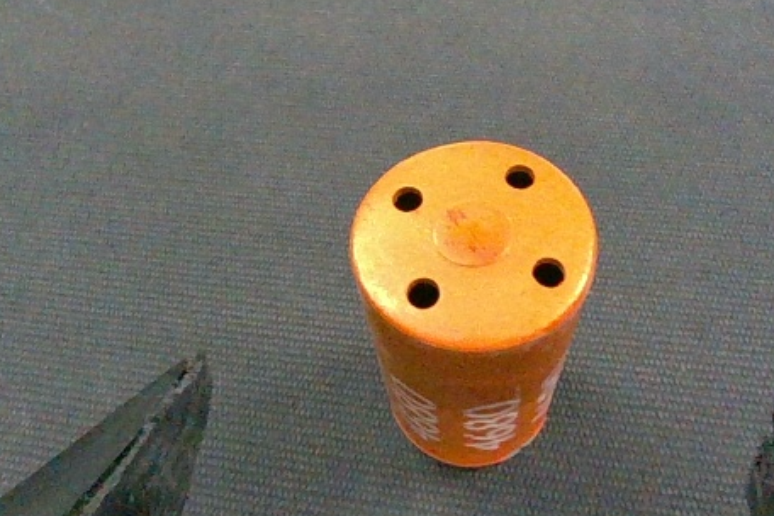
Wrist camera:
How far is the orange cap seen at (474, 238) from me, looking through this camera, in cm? 12.6
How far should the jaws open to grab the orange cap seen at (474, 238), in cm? 4.1
